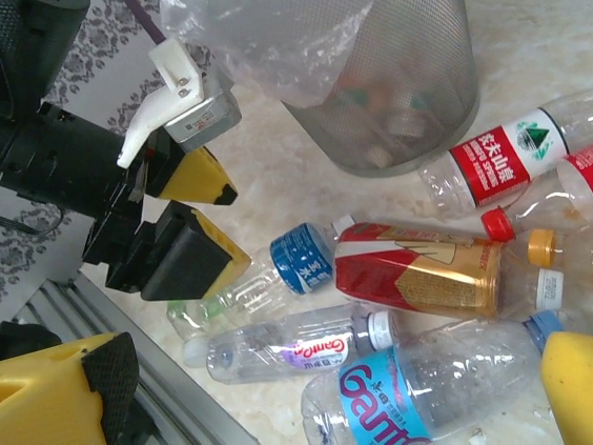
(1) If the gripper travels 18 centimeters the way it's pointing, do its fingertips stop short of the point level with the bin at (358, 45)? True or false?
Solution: true
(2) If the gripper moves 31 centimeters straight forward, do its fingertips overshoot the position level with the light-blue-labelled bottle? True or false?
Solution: true
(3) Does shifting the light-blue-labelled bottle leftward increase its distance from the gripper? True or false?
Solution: false
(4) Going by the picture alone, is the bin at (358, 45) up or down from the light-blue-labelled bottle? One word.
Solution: up
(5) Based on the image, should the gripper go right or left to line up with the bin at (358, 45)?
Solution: right
